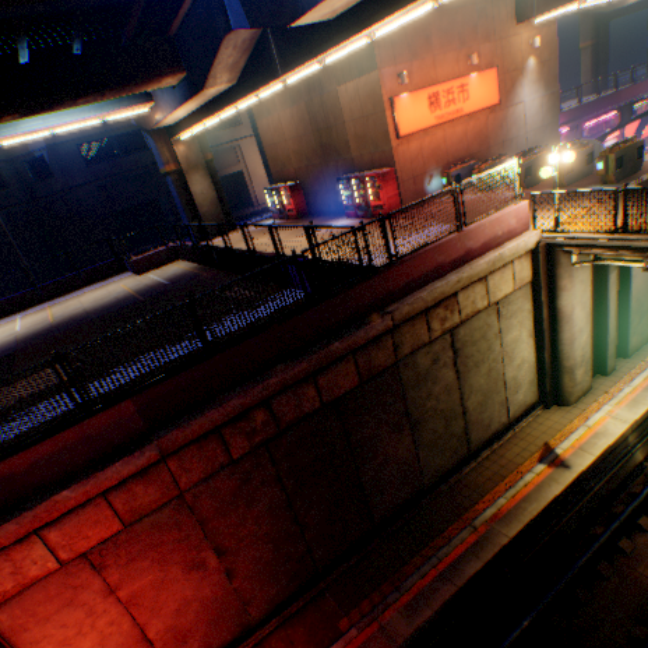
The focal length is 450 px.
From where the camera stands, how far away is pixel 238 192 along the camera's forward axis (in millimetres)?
45316

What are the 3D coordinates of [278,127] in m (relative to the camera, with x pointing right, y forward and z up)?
(-2.65, 27.25, 11.33)

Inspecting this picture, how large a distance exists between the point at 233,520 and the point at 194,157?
24.7 meters

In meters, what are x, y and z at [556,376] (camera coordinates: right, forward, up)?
(7.93, 15.11, -1.85)

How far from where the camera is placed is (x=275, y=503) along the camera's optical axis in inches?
409

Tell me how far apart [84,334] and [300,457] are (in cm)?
1125

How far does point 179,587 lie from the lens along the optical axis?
30.9 ft

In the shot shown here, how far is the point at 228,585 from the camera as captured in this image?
33.1ft

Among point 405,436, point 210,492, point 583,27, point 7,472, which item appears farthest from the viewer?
point 583,27

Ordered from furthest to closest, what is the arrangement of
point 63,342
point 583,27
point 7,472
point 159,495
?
point 583,27 → point 63,342 → point 159,495 → point 7,472

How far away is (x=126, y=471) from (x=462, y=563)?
8.56 m

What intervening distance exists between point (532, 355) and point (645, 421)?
14.0ft

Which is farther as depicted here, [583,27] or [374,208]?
[583,27]

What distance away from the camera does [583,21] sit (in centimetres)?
4803

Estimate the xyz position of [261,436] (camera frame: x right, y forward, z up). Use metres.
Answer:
(-1.38, 9.79, -2.54)

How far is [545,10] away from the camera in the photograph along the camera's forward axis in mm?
21549

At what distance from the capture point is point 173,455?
28.8ft

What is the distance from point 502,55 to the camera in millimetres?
22813

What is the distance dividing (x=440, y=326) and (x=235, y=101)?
13.6 metres

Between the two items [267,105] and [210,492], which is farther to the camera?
[267,105]

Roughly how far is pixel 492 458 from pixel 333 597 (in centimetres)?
661

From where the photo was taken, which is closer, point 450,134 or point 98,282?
point 450,134

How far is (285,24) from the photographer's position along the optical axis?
12.4 metres
